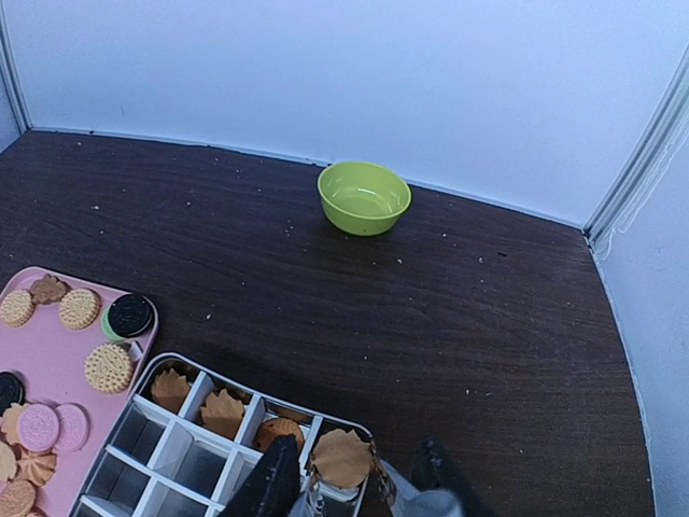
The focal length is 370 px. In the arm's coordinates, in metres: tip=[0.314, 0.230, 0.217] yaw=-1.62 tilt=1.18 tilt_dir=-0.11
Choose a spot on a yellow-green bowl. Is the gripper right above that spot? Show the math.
Yellow-green bowl: at (364, 198)
Going straight down, the gripper lands at: (322, 505)
Gap right in the image ≈ 0.041 m
Gap up in the image ≈ 0.360 m
Image right, in the arm's axes = (cos(yaw), sin(yaw)) = (cos(-1.62), sin(-1.62)) = (-0.049, -0.999)
Image up, in the arm's axes = (-sin(yaw), cos(yaw)) = (0.999, -0.049)
Move = gap right × image right + gap up × image up = 0.041 × (-0.049, -0.999) + 0.360 × (0.999, -0.049) = (0.358, -0.059) m
Goal = tip + move = (0.314, 0.230) + (0.358, -0.059) = (0.672, 0.171) m
Length of the move = √(0.358² + (-0.059)²) = 0.363 m
Lined up (within 0.02 m)? 0.363 ≥ 0.02, so no
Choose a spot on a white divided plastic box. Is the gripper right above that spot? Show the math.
White divided plastic box: at (162, 465)
Going straight down, the gripper lands at: (322, 505)
Gap right in the image ≈ -0.118 m
Gap up in the image ≈ 0.011 m
Image right, in the arm's axes = (cos(yaw), sin(yaw)) = (cos(-1.62), sin(-1.62)) = (-0.049, -0.999)
Image up, in the arm's axes = (-sin(yaw), cos(yaw)) = (0.999, -0.049)
Move = gap right × image right + gap up × image up = -0.118 × (-0.049, -0.999) + 0.011 × (0.999, -0.049) = (0.017, 0.117) m
Goal = tip + move = (0.314, 0.230) + (0.017, 0.117) = (0.331, 0.347) m
Length of the move = √(0.017² + 0.117²) = 0.118 m
Lined up (within 0.02 m)? 0.118 ≥ 0.02, so no
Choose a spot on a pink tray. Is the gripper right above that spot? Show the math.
Pink tray: at (44, 352)
Going straight down, the gripper lands at: (322, 505)
Gap right in the image ≈ -0.289 m
Gap up in the image ≈ 0.093 m
Image right, in the arm's axes = (cos(yaw), sin(yaw)) = (cos(-1.62), sin(-1.62)) = (-0.049, -0.999)
Image up, in the arm's axes = (-sin(yaw), cos(yaw)) = (0.999, -0.049)
Move = gap right × image right + gap up × image up = -0.289 × (-0.049, -0.999) + 0.093 × (0.999, -0.049) = (0.107, 0.284) m
Goal = tip + move = (0.314, 0.230) + (0.107, 0.284) = (0.421, 0.514) m
Length of the move = √(0.107² + 0.284²) = 0.303 m
Lined up (within 0.02 m)? 0.303 ≥ 0.02, so no
